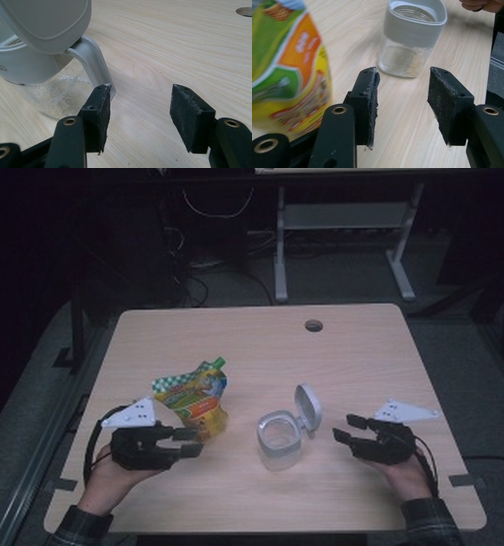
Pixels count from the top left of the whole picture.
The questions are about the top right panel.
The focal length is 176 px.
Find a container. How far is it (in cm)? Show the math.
Pixel: (411, 34)
Edge pixels: (385, 18), (443, 29)
Size in pixels = sqrt((443 - 385)^2 + (29 - 18)^2) = 59 px
Actual size: about 6.8 cm
Distance = focal length * actual size / size in pixels = 176 * 6.8 / 59 = 20.3 cm
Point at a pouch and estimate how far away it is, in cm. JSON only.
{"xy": [268, 50], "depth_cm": 9.4}
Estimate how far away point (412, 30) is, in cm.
19.9
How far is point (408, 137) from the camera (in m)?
0.21
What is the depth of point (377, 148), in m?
0.20
